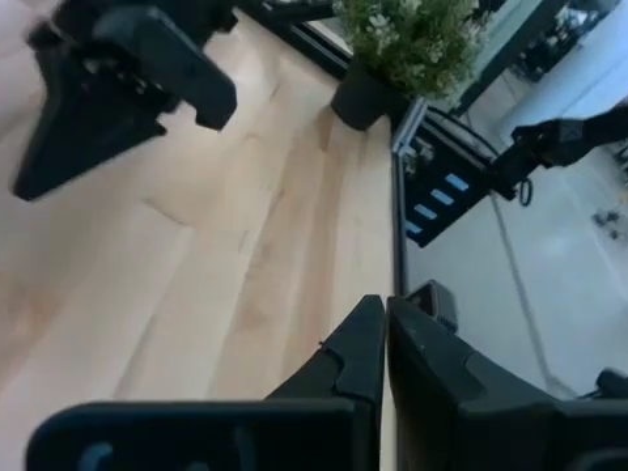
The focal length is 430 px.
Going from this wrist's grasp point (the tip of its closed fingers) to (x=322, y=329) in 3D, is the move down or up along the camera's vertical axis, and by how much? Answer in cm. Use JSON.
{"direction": "down", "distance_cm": 5.2}

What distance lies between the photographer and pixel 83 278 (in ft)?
0.816

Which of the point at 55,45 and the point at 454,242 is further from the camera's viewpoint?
the point at 454,242

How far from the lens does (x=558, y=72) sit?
348.6 cm

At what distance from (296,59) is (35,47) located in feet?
1.425

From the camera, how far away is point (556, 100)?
11.492 feet

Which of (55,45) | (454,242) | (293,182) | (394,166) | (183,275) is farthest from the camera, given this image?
(454,242)

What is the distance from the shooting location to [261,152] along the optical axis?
1.363ft

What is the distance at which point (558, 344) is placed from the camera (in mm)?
2436

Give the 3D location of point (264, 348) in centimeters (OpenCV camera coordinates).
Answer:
(-3.2, 7.6, 28.8)

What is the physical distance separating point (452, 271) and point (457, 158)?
1652mm

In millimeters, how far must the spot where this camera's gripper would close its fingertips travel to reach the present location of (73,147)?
187

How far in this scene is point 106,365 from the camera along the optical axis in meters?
0.229

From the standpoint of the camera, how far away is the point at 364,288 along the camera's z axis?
0.383m

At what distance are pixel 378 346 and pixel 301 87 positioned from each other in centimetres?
52.1

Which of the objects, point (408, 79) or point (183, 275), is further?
point (408, 79)

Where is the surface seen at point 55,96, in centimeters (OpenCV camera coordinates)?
(-12.1, -6.5, 20.8)

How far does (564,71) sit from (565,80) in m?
0.080

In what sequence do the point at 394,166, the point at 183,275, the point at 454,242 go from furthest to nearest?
the point at 454,242
the point at 394,166
the point at 183,275

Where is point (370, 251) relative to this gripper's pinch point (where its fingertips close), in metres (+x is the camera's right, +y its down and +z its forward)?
(0.039, -0.004, 0.314)

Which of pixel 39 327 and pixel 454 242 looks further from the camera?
pixel 454 242

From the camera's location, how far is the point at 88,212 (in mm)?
274

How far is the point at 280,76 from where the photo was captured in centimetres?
53.3

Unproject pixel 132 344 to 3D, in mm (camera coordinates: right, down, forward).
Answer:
(-100, 61, 242)

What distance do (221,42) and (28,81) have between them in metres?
0.244

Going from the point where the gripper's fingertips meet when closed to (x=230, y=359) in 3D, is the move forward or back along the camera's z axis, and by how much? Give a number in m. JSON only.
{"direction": "forward", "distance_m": 0.160}

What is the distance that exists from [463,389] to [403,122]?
23.66 inches
